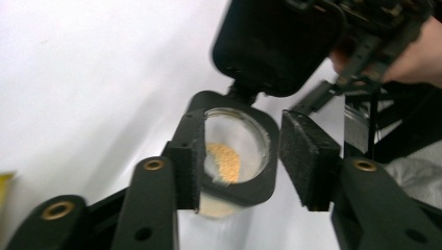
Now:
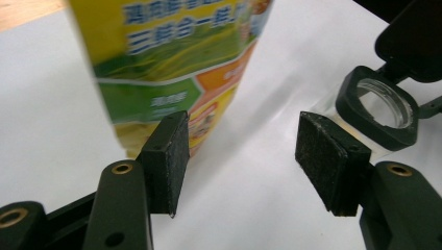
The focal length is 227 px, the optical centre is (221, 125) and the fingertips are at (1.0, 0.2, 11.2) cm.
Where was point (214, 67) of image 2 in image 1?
out of view
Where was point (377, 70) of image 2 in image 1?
[227, 92]
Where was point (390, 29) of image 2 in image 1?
[219, 38]
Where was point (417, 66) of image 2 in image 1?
[269, 75]
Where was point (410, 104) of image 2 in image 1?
[267, 131]
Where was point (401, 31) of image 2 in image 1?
[230, 36]
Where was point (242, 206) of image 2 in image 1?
out of view
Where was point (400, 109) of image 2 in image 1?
[259, 141]
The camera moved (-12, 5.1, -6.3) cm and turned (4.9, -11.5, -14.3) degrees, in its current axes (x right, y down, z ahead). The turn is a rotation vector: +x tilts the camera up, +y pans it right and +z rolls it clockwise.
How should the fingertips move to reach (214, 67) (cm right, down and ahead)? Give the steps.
In image 1: out of view, so can't triangulate
Depth ≈ 13.8 cm
Right of the camera = (x − centre x) × depth / focal length = (214 − 221) × 13.8 / 227 = -0.4 cm
Down from the camera = (y − centre y) × depth / focal length = (67 − 125) × 13.8 / 227 = -3.5 cm
From the fingertips = (right, down, depth) − fingertips = (-0.4, -3.5, 13.8) − (1.0, 0.2, 11.2) = (-1.4, -3.7, 2.6) cm
Would closing now pinch that exact spot? no
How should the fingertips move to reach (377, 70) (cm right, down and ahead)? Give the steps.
In image 1: (227, 92)
Lens distortion: small
With the camera's turn undone = (227, 92) rotated by (-4.9, 11.5, 14.3) degrees = (279, 119)
Parallax in x = 279 − 377 = -98 px
Pixels from centre = 279 − 221 = 58 px
Depth = (focal length × move right − pixels from centre × move ahead) / parallax = (227 × (-12) − 58 × (-6.3)) / (-98) = (-2724 − (-365.4)) / (-98) = -2358.6 / (-98) = 24.1 cm
Right of the camera ≈ 16.8 cm
Down from the camera ≈ -5.9 cm
From the fingertips = (right, down, depth) − fingertips = (16.8, -5.9, 24.1) − (1.0, 0.2, 11.2) = (15.8, -6.1, 12.9) cm
Would closing now pinch that exact spot? no
